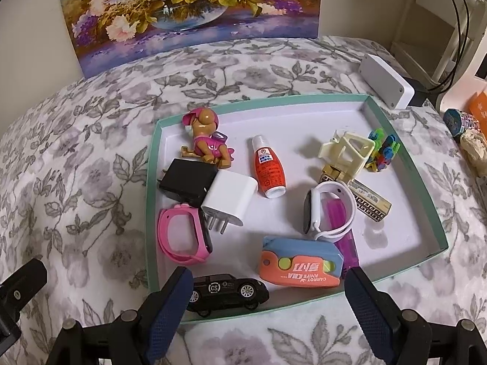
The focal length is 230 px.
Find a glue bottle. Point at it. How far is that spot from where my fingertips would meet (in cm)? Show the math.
Where the fingertips would meet: pixel (268, 271), depth ≈ 12.9 cm
Glue bottle: pixel (268, 167), depth ≈ 22.6 cm
Ahead = object depth - fingertip depth = 22.6 - 12.9 = 9.7 cm
Right of the fingertips ≈ 0.0 cm
Down from the fingertips ≈ -7.8 cm
Straight-line distance = √(ahead² + right² + down²) = √(9.7² + 0.0² + (-7.8)²) = 12.4 cm
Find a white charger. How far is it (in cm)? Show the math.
Position in the image: (229, 197)
Opposite edges: (207, 192), (246, 209)
Span in pixels = √((246 - 207)² + (209 - 192)²) = 43 px
Physical span ≈ 4.0 cm
Depth = focal length × physical span / span in pixels = 230 × 4.0 / 43 = 21.4 cm
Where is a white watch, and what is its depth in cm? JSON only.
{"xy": [329, 210], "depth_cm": 22.6}
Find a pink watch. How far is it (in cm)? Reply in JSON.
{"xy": [182, 234], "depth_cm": 21.9}
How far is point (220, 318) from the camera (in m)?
0.162
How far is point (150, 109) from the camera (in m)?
0.295
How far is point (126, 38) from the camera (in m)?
0.330
